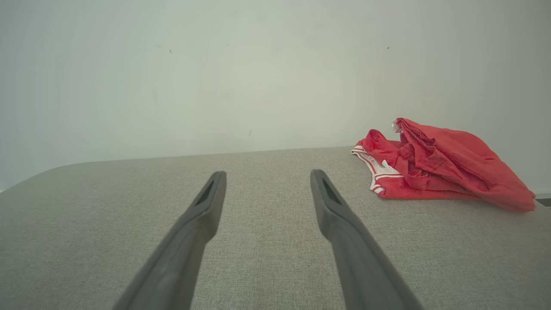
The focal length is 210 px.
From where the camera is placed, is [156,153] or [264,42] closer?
[264,42]

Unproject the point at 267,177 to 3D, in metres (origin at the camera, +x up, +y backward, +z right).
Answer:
(-0.012, -0.371, -0.015)

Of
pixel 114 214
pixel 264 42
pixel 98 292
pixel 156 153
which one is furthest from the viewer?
pixel 156 153

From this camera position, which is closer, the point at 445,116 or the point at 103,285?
the point at 103,285

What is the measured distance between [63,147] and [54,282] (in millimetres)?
752

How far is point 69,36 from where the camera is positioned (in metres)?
0.568

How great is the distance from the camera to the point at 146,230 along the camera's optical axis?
27.2cm

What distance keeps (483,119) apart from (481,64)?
0.527 ft

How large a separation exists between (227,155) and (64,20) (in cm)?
62.0

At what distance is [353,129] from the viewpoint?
25.14 inches

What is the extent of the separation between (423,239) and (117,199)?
0.437 metres

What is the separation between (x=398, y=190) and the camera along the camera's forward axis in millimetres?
293

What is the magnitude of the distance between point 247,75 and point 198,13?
189 mm

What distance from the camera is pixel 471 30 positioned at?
0.512m

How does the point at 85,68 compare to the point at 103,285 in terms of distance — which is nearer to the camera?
the point at 103,285

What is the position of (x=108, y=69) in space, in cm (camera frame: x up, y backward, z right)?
(29.5, -60.4, -49.1)

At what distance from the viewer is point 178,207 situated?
308 millimetres

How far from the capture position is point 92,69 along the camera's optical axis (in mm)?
605

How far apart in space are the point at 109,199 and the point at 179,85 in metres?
0.404

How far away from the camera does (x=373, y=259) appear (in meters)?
0.065

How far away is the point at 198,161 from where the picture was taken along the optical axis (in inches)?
18.24

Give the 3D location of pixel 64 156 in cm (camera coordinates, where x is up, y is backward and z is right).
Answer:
(5.0, -74.1, -76.9)

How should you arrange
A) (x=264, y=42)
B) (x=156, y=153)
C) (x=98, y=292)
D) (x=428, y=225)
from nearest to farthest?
(x=98, y=292)
(x=428, y=225)
(x=264, y=42)
(x=156, y=153)
